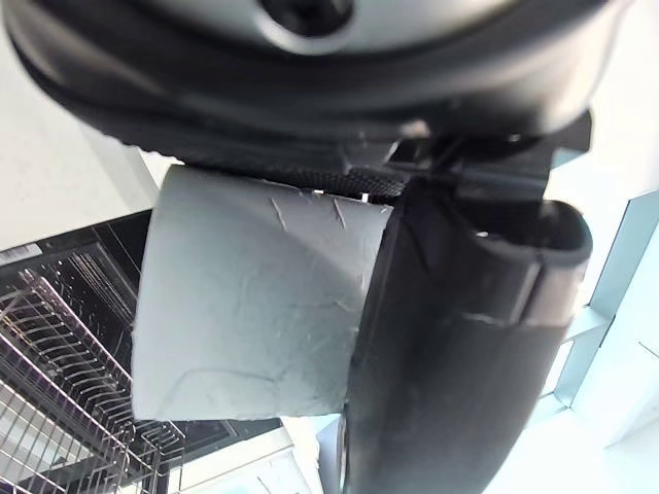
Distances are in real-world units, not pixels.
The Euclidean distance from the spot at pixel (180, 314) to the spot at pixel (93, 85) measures 2.1 inches.
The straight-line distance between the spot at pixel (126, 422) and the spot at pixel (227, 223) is 31.3 inches.
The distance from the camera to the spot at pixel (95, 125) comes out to 2.4 inches.
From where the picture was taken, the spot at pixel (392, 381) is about 2.5 inches away.
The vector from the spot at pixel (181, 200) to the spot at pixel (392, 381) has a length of 2.7 inches.
